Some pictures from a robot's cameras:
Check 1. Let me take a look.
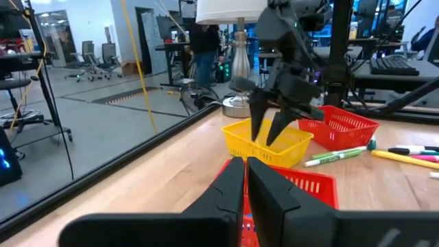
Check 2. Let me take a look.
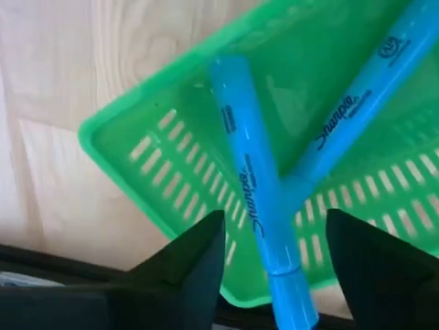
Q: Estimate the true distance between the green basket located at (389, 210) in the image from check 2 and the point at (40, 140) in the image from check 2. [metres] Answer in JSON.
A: {"estimate_m": 0.200}
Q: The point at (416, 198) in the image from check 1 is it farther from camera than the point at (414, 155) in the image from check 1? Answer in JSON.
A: {"estimate": false}
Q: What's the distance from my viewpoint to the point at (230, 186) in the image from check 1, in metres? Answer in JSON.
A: {"estimate_m": 0.073}
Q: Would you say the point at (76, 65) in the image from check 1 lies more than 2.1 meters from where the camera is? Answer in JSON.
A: {"estimate": true}
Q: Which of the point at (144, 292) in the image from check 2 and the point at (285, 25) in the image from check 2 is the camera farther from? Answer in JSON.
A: {"estimate": "point at (285, 25) in the image from check 2"}
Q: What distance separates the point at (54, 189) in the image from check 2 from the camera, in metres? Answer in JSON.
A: {"estimate_m": 0.211}
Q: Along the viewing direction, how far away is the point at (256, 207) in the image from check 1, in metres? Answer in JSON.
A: {"estimate_m": 0.088}
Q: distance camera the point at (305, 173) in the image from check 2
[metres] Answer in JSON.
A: {"estimate_m": 0.138}
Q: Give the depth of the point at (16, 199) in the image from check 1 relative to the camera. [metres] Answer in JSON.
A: {"estimate_m": 1.527}
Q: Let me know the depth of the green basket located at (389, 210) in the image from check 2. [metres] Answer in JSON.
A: {"estimate_m": 0.135}
